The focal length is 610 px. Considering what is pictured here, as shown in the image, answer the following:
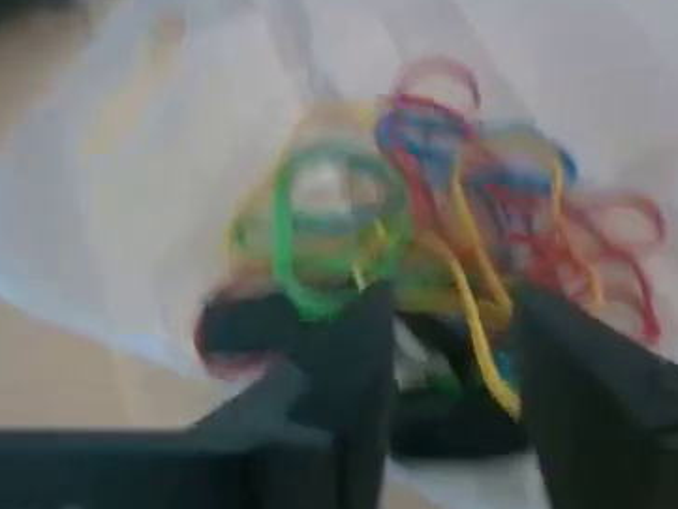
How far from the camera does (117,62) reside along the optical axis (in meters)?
0.258

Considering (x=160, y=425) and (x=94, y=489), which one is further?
(x=160, y=425)

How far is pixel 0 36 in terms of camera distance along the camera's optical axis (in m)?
0.270

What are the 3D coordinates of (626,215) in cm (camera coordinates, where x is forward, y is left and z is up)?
(20.8, -10.2, 1.4)

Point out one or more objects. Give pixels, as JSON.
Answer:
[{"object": "rubber bands", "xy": [427, 241]}]

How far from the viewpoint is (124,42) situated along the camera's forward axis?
0.262 m

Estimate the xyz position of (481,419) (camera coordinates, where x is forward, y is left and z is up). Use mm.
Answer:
(172, -41, -47)

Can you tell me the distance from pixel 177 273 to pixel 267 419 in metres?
0.164

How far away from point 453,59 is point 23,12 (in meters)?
0.192

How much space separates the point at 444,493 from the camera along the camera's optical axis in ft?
0.603

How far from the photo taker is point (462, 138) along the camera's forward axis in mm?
225

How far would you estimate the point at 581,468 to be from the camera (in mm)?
76

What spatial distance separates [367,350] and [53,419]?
6.40 inches

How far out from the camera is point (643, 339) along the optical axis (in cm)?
19.1

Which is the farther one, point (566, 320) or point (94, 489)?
point (566, 320)

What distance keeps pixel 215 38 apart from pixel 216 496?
25.0cm

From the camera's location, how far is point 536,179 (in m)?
0.215

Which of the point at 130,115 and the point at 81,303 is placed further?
the point at 130,115
